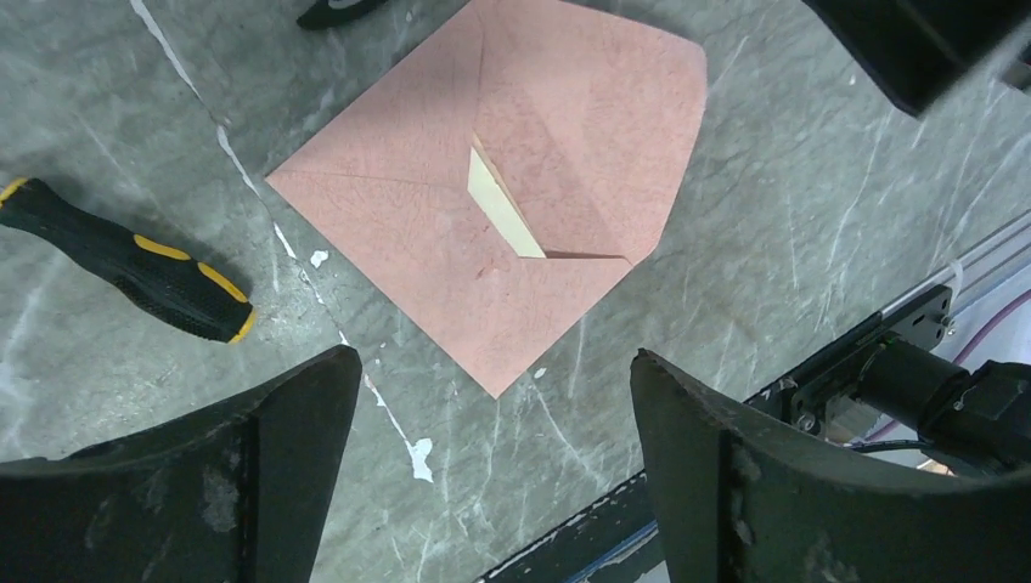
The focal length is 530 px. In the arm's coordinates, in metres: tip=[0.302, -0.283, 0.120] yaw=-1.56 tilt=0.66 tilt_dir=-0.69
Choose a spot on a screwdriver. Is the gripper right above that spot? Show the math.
Screwdriver: pixel (169, 284)
Going straight down, the gripper lands at: (395, 250)
Offset right in the picture ≈ -0.086 m
Offset up in the picture ≈ 0.004 m
Picture right, in the arm's axes = (cos(yaw), sin(yaw)) = (cos(-1.56), sin(-1.56)) = (0.011, -1.000)
Picture up, in the arm's axes = (-sin(yaw), cos(yaw)) = (1.000, 0.011)
Move = offset right × picture right + offset up × picture up = -0.086 × (0.011, -1.000) + 0.004 × (1.000, 0.011) = (0.003, 0.086) m
Target = tip + move = (0.302, -0.283) + (0.003, 0.086) = (0.305, -0.197) m
Distance to move = √(0.003² + 0.086²) = 0.086 m
Lined up (within 0.02 m)? 0.086 ≥ 0.02, so no
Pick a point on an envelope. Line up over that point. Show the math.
Envelope: pixel (542, 79)
Going straight down, the gripper lands at: (395, 250)
Offset right in the picture ≈ 0.072 m
Offset up in the picture ≈ 0.072 m
Picture right, in the arm's axes = (cos(yaw), sin(yaw)) = (cos(-1.56), sin(-1.56)) = (0.011, -1.000)
Picture up, in the arm's axes = (-sin(yaw), cos(yaw)) = (1.000, 0.011)
Move = offset right × picture right + offset up × picture up = 0.072 × (0.011, -1.000) + 0.072 × (1.000, 0.011) = (0.073, -0.071) m
Target = tip + move = (0.302, -0.283) + (0.073, -0.071) = (0.375, -0.354) m
Distance to move = √(0.073² + (-0.071)²) = 0.102 m
Lined up before moving (within 0.02 m)? 0.102 ≥ 0.02, so no
